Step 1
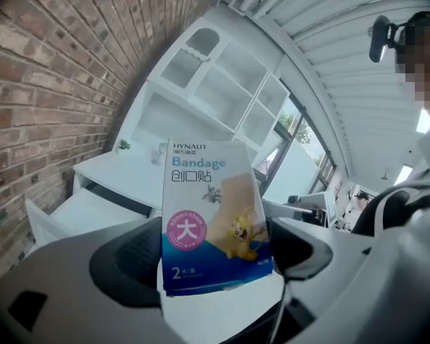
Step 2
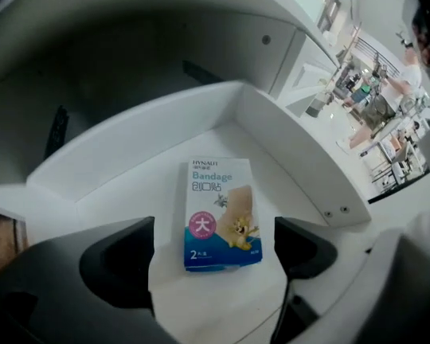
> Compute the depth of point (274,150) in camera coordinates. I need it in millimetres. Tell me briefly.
Close to 215 millimetres.
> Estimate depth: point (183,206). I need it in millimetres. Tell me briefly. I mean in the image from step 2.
Maybe 171 millimetres.
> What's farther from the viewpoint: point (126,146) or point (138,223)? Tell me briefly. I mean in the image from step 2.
point (126,146)
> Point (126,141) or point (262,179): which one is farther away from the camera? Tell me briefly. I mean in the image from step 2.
That's point (262,179).
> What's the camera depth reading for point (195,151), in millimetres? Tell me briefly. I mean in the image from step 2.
About 215 millimetres.
